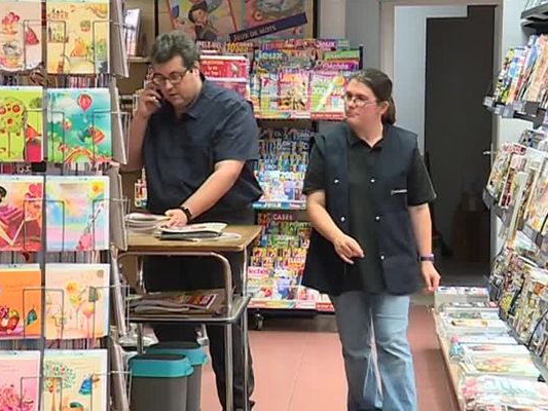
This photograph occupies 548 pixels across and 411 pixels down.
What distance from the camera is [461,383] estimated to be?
6.96 meters

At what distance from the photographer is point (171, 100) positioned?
6.66m

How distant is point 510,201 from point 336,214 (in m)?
1.77

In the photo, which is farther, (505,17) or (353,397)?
(505,17)

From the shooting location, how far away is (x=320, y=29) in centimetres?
1153

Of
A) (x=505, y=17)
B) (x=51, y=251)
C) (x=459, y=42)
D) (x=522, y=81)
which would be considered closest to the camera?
(x=51, y=251)

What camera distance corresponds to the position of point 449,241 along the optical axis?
52.2 ft

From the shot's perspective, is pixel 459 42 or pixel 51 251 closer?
pixel 51 251

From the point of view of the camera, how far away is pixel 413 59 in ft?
50.0

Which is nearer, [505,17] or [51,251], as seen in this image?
[51,251]

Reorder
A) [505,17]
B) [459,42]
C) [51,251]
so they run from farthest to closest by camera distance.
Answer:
1. [459,42]
2. [505,17]
3. [51,251]

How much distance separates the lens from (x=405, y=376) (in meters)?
6.46

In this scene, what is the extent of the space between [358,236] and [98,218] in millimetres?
2168

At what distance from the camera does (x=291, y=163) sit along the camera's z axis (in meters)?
11.0

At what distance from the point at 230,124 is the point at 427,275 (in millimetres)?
1045

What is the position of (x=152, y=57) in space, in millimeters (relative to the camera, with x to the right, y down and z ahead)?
(-497, -609, 6520)

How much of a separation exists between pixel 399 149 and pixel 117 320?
2136 millimetres

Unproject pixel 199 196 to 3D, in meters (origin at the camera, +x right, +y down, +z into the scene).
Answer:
(-0.30, -0.04, 6.43)

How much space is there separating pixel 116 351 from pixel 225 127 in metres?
2.22

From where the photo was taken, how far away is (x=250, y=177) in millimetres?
6933

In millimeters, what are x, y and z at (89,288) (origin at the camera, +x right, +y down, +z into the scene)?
(-514, 231, 4441)

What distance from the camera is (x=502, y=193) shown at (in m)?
8.45

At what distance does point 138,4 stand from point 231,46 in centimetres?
100
